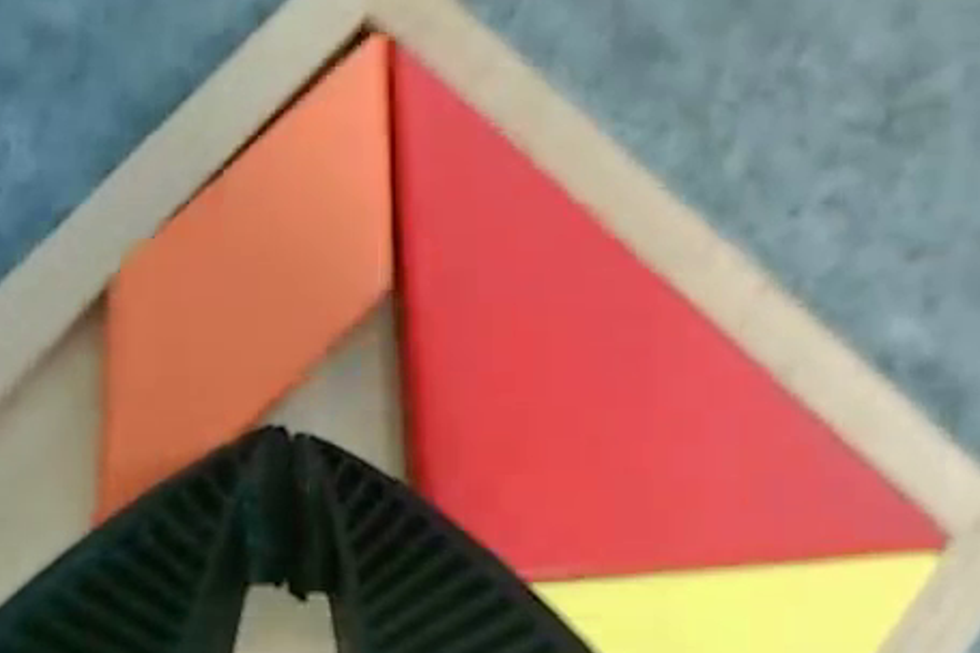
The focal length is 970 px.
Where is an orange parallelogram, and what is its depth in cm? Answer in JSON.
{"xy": [250, 273], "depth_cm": 12.0}
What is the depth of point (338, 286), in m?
0.121
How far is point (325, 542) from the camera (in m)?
0.104
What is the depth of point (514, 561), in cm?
11.8
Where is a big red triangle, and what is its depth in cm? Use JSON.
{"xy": [585, 336], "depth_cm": 12.4}
